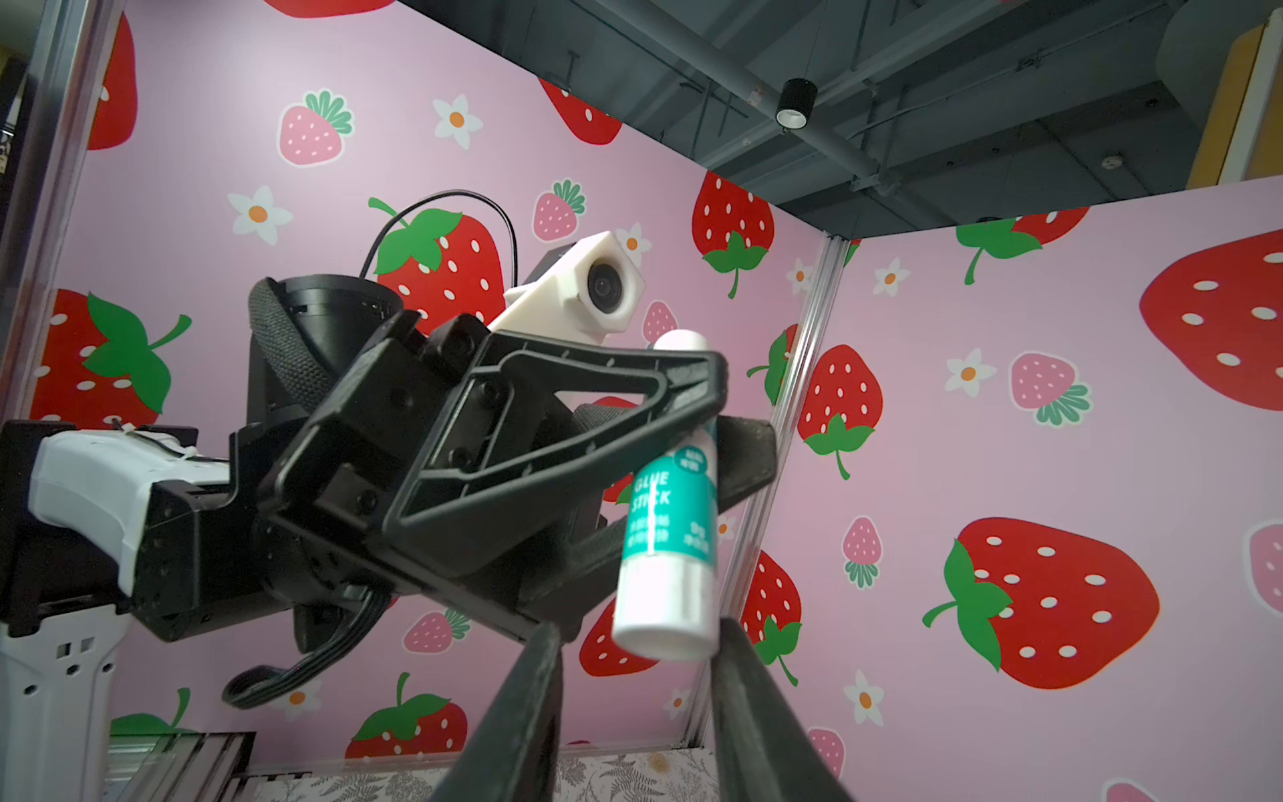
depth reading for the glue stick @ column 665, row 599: 7.7 cm
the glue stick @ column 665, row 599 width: 1.8 cm
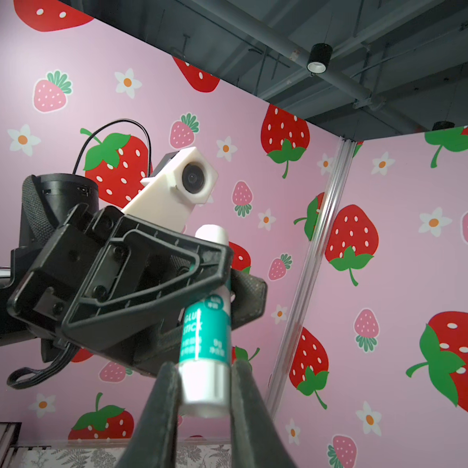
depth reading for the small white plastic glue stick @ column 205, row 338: 9.1 cm
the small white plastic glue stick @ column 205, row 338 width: 1.8 cm
